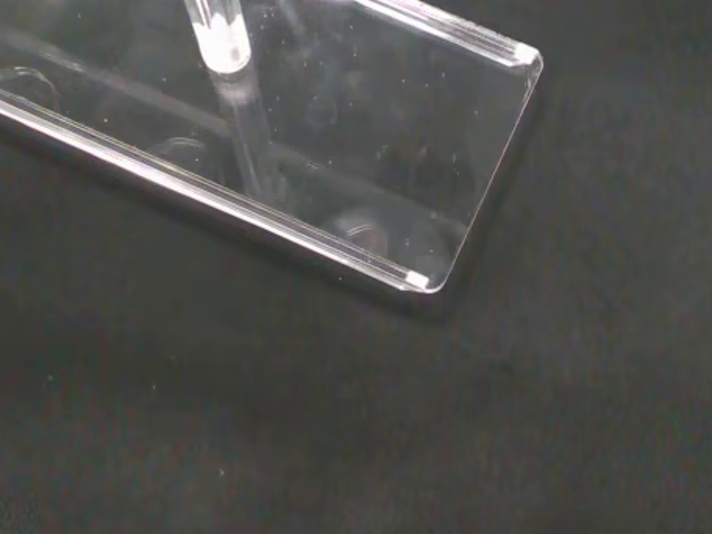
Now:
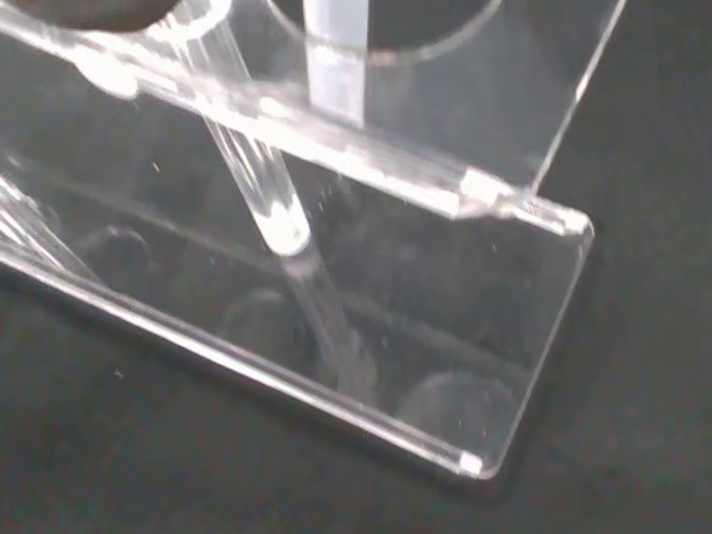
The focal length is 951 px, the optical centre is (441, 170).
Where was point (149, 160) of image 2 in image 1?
[61, 2]
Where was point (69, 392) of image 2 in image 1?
out of view
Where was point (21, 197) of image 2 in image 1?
out of view
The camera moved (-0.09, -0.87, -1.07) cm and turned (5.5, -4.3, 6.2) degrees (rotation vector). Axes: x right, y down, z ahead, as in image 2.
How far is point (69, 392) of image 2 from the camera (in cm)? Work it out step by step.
Same point in image 1: out of view, so can't triangulate
Depth by eye ≈ 31.6 cm
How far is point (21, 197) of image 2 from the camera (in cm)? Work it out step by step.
Same point in image 1: out of view, so can't triangulate
Depth by eye ≈ 34.8 cm
